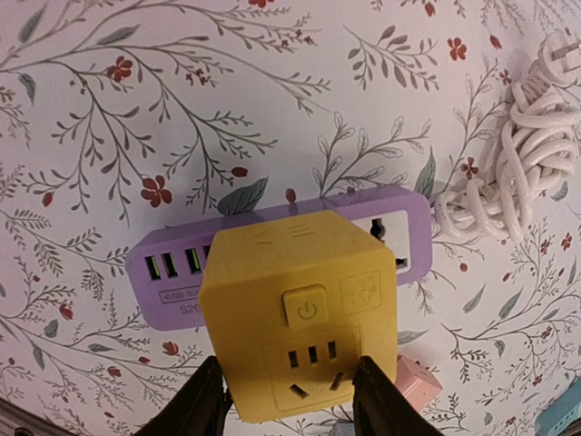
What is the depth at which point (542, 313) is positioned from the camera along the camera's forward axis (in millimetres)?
212

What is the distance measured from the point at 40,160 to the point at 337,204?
186mm

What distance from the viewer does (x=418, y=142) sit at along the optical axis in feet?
0.563

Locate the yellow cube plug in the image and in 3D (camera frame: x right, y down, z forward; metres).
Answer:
[290,319], at (0.001, 0.030, 0.084)

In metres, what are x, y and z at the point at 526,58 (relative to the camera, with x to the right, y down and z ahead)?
(0.181, -0.117, 0.166)

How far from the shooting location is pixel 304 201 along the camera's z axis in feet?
0.566

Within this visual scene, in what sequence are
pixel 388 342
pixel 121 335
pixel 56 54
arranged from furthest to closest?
pixel 121 335, pixel 56 54, pixel 388 342

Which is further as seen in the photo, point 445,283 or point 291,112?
point 445,283

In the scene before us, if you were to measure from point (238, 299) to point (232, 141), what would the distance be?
0.104 metres

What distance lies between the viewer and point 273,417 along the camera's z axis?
0.092 m

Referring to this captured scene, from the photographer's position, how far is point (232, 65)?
15.5 cm

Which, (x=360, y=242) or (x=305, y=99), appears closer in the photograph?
(x=360, y=242)

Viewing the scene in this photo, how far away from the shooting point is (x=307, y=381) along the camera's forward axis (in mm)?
90

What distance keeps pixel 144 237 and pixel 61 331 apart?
11.1 centimetres

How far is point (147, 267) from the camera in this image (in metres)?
0.141

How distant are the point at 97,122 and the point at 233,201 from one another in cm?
9.6

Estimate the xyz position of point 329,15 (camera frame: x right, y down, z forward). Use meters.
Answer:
(0.024, -0.114, 0.153)

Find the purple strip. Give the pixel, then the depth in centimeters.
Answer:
(163,282), 14.3 centimeters

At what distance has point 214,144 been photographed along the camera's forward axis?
0.162m
